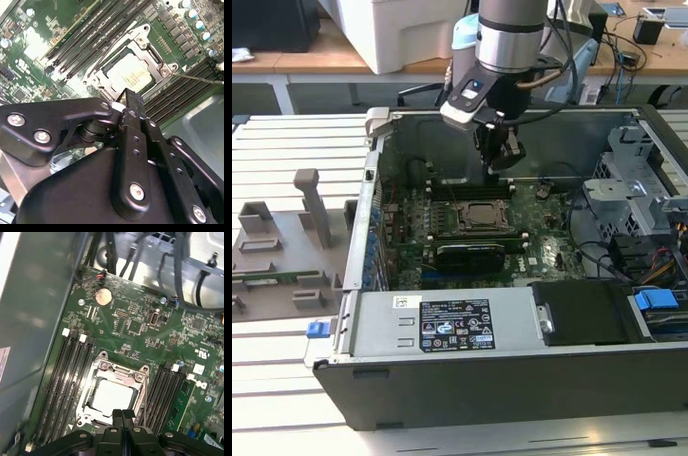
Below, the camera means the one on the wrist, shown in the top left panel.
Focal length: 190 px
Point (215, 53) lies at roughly 21.3 cm from the camera.
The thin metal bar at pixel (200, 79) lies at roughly 22.2 cm from the camera.
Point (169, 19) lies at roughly 19.6 cm from the camera.
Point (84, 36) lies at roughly 20.6 cm from the camera.
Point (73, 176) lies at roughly 6.7 cm from the camera.
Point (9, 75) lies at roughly 23.1 cm from the camera.
